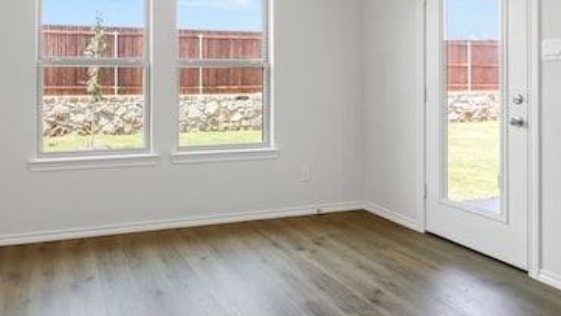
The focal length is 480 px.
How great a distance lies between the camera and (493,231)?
3521 mm

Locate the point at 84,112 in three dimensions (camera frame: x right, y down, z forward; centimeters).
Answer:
(-158, -36, 366)

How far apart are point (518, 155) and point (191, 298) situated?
2226 millimetres

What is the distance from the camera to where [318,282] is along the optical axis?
3.01m

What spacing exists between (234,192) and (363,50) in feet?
6.05

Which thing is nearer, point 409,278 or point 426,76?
point 409,278

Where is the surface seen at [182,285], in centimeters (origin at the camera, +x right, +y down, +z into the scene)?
(-59, 75, 285)

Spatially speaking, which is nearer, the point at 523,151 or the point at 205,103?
the point at 523,151

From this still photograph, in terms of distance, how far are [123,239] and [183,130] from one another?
104 centimetres

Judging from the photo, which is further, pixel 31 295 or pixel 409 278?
pixel 409 278

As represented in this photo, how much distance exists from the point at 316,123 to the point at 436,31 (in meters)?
1.29

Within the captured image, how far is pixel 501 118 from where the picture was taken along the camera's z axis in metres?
3.41

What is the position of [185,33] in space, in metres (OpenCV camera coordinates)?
(-0.82, -1.07, 3.95)

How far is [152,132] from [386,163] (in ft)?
6.93

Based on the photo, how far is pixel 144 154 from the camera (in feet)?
12.6

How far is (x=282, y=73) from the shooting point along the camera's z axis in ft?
14.2

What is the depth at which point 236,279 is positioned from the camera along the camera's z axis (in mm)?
2985

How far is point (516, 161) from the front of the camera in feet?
10.9

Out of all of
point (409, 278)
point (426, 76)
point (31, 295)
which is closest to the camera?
point (31, 295)

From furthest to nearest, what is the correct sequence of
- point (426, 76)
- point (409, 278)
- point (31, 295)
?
point (426, 76), point (409, 278), point (31, 295)

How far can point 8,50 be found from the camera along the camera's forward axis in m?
3.23

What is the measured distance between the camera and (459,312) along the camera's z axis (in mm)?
2722

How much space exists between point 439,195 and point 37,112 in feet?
10.4
